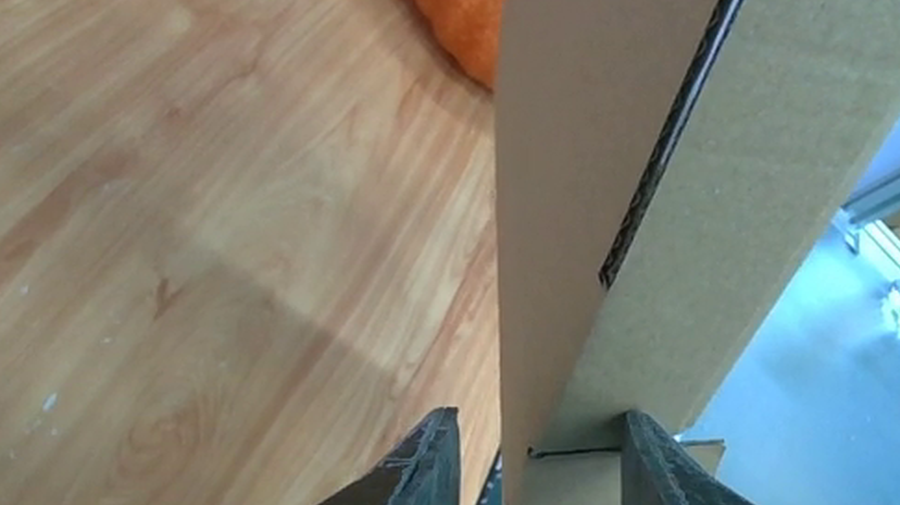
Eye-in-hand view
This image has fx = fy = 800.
Operator: Looking at the gripper, is the box at (736, 10) off to its left or its right?
Robot: Right.
